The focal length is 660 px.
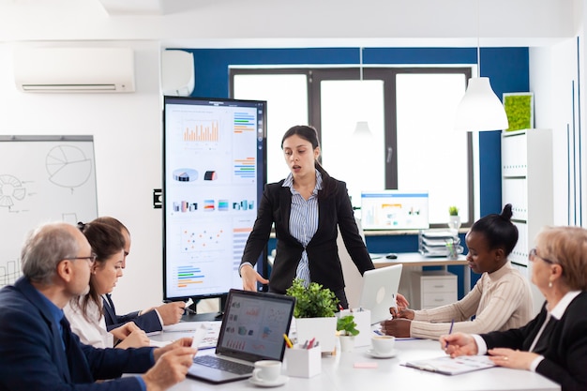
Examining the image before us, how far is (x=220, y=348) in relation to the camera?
2.30m

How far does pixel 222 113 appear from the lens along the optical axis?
3.98 m

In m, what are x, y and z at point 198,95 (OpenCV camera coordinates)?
(-0.97, -1.02, 6.73)

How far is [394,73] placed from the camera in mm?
7059

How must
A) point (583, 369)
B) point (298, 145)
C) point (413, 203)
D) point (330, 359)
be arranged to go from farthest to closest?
1. point (413, 203)
2. point (298, 145)
3. point (330, 359)
4. point (583, 369)

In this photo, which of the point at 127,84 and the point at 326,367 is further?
the point at 127,84

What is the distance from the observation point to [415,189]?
7035 millimetres

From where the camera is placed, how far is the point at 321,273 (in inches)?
125

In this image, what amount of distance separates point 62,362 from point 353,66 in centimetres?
554

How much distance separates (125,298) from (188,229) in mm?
1076

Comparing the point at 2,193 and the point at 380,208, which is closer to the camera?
the point at 2,193

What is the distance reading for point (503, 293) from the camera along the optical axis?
8.09 feet

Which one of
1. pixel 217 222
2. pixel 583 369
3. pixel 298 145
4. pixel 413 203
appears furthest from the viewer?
pixel 413 203

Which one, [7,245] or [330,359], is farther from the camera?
[7,245]

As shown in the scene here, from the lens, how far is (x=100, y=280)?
2402mm

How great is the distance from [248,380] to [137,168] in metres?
2.94

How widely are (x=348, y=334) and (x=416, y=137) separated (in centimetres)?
498

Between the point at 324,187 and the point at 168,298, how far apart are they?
1276mm

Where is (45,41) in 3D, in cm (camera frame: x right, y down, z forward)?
(-174, -108, 464)

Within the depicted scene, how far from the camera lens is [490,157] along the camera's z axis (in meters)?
7.03

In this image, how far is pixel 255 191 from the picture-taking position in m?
4.07

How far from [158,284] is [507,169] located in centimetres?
390

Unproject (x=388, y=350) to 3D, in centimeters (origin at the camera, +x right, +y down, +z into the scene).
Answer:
(33, 54, 229)
